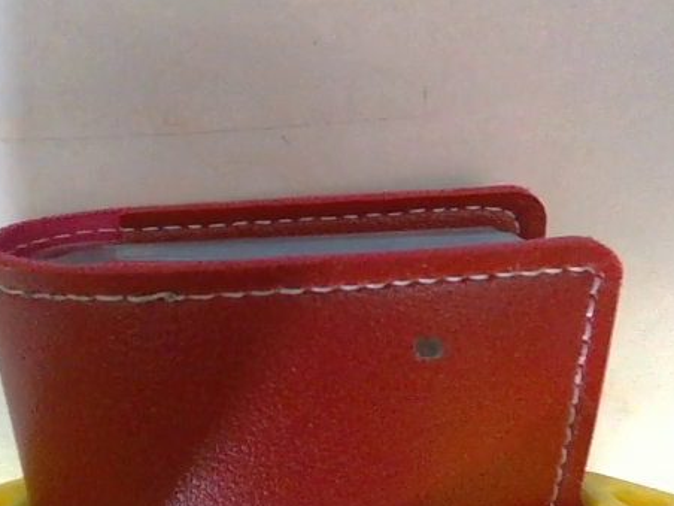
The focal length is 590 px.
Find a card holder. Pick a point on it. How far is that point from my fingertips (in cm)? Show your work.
Where the fingertips would meet: pixel (310, 502), depth ≈ 9.4 cm
Card holder: pixel (300, 436), depth ≈ 6.4 cm
Ahead = object depth − fingertip depth = 6.4 − 9.4 = -3.0 cm
Right of the fingertips ≈ -0.2 cm
Down from the fingertips ≈ -1.8 cm
Total distance = √(ahead² + right² + down²) = √((-3.0)² + (-0.2)² + (-1.8)²) = 3.5 cm
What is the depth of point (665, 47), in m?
0.086
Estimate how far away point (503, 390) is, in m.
0.066
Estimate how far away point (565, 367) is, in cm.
6.8
